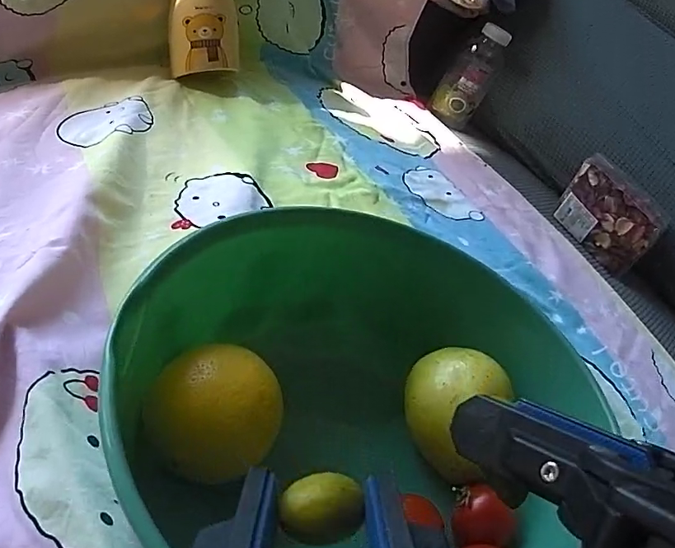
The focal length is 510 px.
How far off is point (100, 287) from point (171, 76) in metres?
0.30

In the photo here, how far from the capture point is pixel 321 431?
229mm

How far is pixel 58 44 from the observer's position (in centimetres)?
41.0

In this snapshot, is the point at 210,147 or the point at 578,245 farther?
the point at 578,245

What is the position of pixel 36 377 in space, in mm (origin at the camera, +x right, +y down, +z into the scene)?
(-120, 37, 172)

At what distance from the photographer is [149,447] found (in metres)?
0.17

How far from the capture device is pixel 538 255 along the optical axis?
478mm

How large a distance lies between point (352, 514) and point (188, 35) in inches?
17.92

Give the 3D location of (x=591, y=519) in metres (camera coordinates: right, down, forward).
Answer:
(0.047, 0.043, 0.076)

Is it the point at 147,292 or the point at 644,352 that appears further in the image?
the point at 644,352

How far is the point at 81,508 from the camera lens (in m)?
0.14

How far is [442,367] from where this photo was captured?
8.93 inches

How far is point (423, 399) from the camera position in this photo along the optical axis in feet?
0.73

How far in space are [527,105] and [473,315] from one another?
1.701 ft

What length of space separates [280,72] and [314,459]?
1.584 ft

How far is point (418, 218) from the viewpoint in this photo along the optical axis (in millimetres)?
419

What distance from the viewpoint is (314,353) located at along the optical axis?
258 mm

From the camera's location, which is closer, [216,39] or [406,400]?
[406,400]

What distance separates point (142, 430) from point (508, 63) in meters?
0.69

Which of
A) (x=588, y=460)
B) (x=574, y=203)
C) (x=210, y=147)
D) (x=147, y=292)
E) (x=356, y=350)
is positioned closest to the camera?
(x=588, y=460)

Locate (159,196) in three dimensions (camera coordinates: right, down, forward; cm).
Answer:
(-11.6, -5.4, 31.8)

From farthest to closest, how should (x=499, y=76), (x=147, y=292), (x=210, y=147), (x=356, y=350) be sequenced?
(x=499, y=76), (x=210, y=147), (x=356, y=350), (x=147, y=292)

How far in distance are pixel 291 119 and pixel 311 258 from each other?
0.27m
